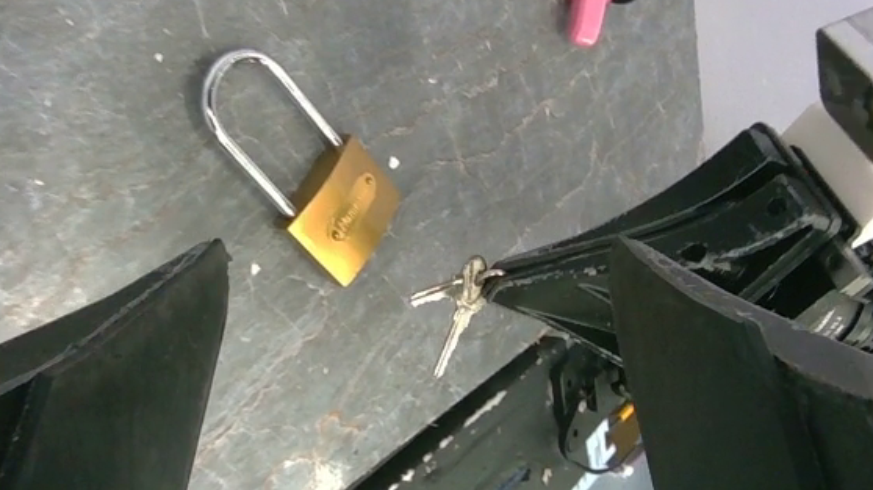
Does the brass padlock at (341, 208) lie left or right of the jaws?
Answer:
left
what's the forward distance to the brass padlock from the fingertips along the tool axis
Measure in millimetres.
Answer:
104
